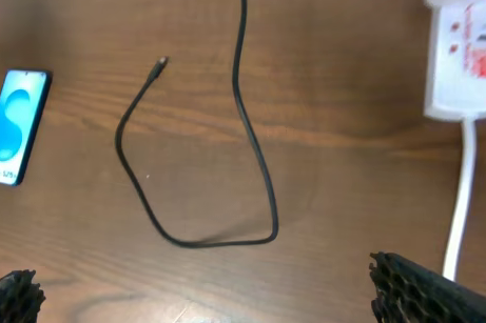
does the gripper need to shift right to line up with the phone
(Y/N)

N.

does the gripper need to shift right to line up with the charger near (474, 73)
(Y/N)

Y.

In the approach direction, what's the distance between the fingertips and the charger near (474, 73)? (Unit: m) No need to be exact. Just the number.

0.23

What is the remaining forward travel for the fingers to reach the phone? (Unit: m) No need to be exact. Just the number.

0.35

